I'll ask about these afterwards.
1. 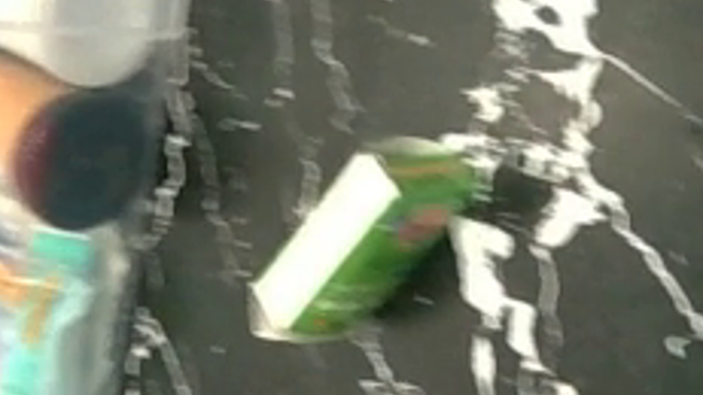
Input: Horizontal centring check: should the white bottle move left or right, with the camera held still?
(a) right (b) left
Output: (a) right
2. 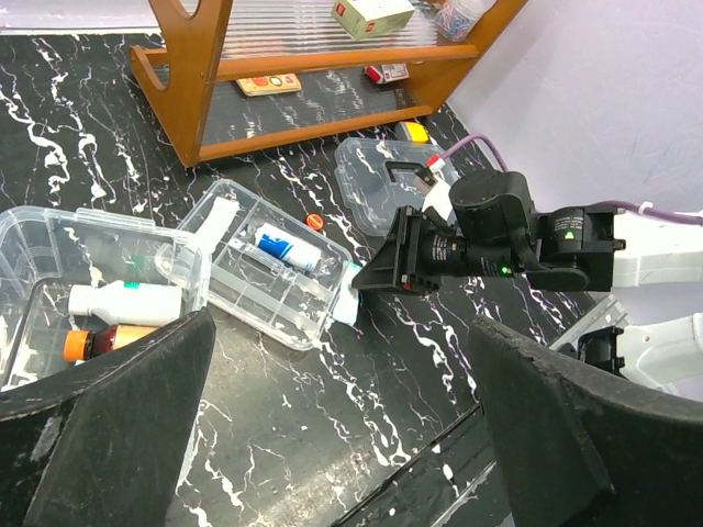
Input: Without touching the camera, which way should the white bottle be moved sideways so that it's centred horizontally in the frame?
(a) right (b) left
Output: (a) right
